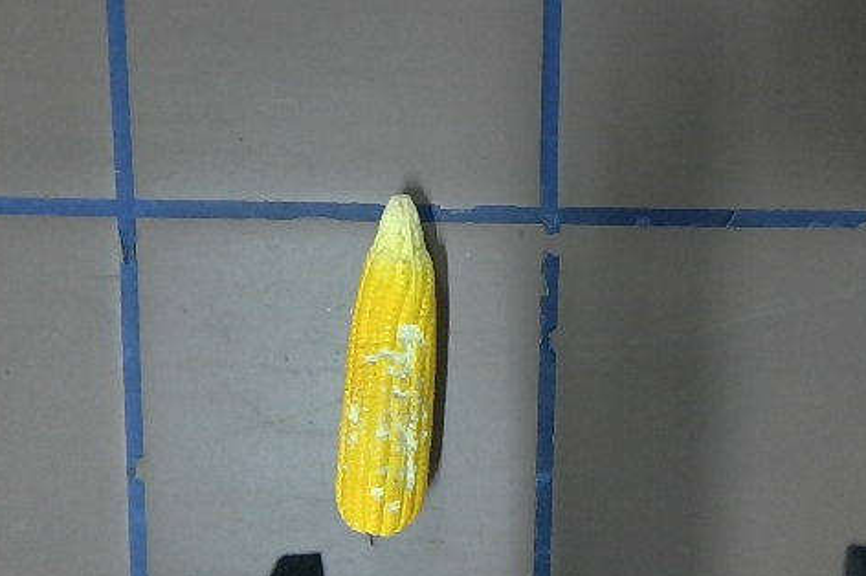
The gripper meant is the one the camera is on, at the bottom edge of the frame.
How much further along its pointing direction must the tool tip go to reach the level of the corn @ column 388, row 389?
Answer:
28 cm
Side of the corn @ column 388, row 389 with respect to the end effector: left or right?
Answer:
left
